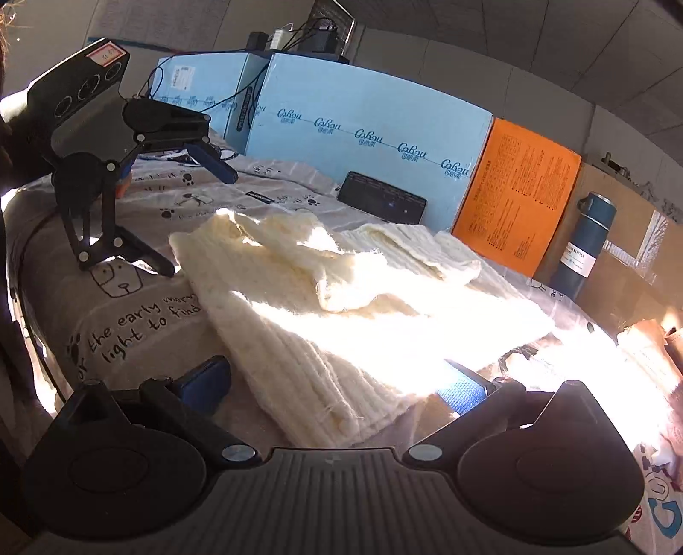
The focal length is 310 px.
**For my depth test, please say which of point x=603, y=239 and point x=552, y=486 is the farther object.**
Point x=603, y=239

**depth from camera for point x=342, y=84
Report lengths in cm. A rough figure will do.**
54 cm

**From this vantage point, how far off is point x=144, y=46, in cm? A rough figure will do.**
154 cm

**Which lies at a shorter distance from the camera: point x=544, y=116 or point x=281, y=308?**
Point x=281, y=308

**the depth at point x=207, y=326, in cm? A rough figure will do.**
16 cm

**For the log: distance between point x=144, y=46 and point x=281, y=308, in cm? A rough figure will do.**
260 cm

